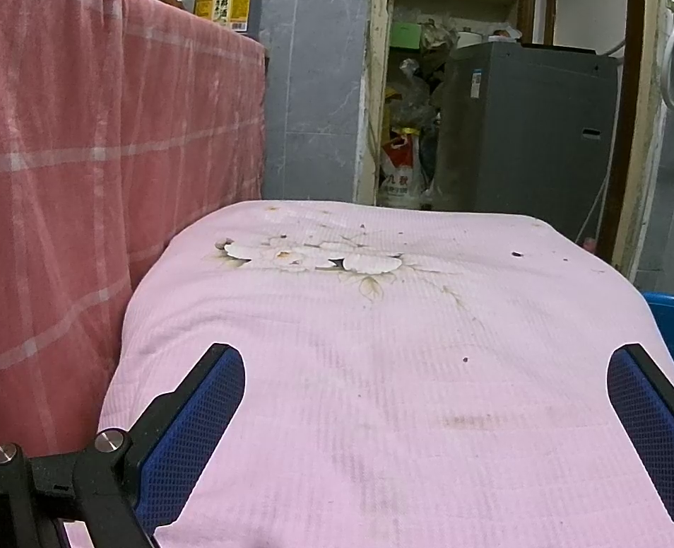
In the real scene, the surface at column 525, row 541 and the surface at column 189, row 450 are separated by 13.9 centimetres, point to point.
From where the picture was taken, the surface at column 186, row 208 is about 50.6 centimetres away.
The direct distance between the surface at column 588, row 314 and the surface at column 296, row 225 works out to 32.0 centimetres.
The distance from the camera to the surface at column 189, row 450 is 9.0 centimetres.
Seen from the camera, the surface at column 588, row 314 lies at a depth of 30.3 centimetres.
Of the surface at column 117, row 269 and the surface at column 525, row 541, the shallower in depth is the surface at column 525, row 541.
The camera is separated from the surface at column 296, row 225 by 49.0 centimetres.
